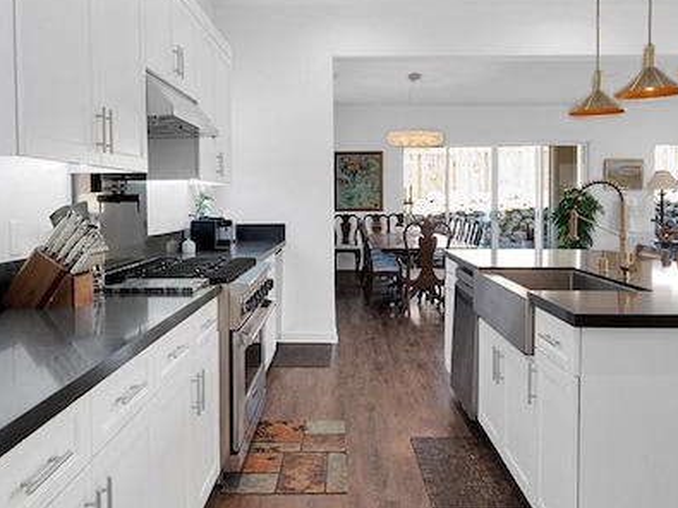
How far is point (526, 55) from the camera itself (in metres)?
4.91

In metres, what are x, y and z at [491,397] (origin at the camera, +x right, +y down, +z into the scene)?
(0.71, 0.66, 2.76)

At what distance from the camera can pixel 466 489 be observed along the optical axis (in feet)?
8.37

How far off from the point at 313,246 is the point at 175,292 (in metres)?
2.90

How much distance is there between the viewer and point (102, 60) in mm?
1843

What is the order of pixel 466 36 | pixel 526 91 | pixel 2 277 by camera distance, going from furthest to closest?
pixel 526 91, pixel 466 36, pixel 2 277

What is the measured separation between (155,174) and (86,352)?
6.69ft

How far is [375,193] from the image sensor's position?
30.4 ft

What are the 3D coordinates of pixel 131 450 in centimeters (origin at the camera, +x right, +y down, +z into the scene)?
(-51, 48, 148)

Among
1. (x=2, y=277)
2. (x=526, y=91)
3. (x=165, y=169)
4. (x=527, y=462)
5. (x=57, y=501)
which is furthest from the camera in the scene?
(x=526, y=91)

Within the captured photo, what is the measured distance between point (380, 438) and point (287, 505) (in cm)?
77

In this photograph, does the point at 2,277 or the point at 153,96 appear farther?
the point at 153,96

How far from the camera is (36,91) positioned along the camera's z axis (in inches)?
56.6

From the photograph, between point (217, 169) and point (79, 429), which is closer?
point (79, 429)

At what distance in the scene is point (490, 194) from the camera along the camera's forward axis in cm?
931

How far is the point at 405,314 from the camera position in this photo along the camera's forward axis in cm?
622

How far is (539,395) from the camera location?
6.89 ft

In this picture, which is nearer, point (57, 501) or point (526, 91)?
point (57, 501)

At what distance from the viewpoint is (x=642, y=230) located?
9323mm

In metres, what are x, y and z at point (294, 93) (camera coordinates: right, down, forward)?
(-0.38, -1.36, 4.86)

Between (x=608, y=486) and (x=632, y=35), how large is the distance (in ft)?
14.1

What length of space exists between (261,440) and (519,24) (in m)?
3.91

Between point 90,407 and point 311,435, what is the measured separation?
6.62 ft
